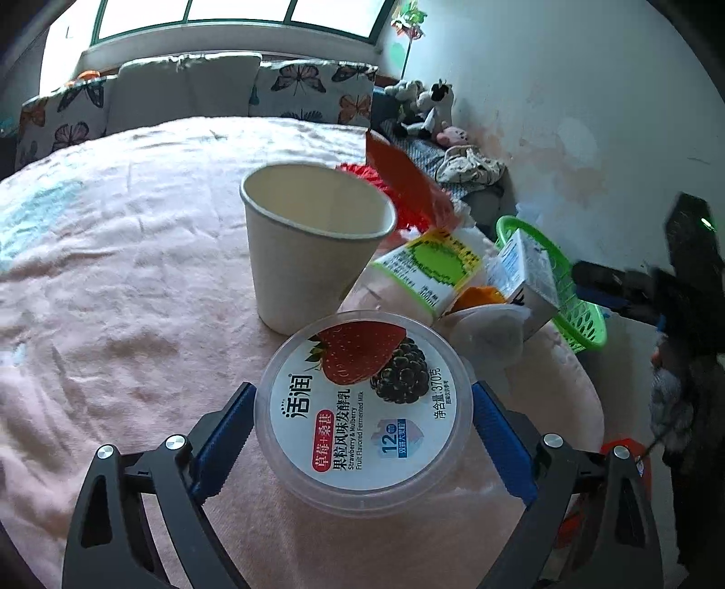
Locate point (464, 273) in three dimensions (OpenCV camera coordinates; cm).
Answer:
(7.4, -2.5, 19.0)

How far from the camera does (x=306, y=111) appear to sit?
88.6cm

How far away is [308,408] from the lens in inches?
3.86

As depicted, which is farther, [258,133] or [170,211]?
[258,133]

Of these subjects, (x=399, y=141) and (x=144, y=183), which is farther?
(x=399, y=141)

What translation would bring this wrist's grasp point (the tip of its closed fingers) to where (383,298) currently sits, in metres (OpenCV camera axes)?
(0.013, -0.040, 0.031)

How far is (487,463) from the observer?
0.15 meters

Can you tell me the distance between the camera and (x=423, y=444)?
8.9 cm

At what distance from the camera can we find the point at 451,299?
0.553ft

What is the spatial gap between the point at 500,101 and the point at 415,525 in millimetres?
1419

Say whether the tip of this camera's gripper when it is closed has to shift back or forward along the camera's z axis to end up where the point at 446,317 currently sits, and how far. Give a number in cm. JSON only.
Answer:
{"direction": "forward", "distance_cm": 3.5}

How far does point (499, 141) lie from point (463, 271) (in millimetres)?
1184

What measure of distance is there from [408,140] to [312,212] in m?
1.27

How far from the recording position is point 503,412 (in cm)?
8.4

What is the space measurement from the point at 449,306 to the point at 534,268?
95mm

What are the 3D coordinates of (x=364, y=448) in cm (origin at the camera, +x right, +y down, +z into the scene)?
(0.1, 4.9, 8.8)

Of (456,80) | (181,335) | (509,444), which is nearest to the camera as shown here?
(509,444)

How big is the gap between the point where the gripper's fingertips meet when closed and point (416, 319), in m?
0.05

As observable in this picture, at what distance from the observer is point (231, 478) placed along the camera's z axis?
103 millimetres

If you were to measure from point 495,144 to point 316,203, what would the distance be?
1249mm

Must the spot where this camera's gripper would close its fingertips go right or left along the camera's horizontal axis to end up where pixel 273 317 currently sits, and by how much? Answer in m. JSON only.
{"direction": "left", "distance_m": 0.049}

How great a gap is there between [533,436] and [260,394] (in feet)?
0.33

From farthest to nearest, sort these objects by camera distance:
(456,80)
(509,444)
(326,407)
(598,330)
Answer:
1. (456,80)
2. (598,330)
3. (326,407)
4. (509,444)

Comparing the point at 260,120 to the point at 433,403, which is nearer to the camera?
the point at 433,403

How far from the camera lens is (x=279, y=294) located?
135 mm

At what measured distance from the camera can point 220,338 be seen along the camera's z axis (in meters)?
0.15

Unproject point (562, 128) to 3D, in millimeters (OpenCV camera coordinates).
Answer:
(777, -694, 691)
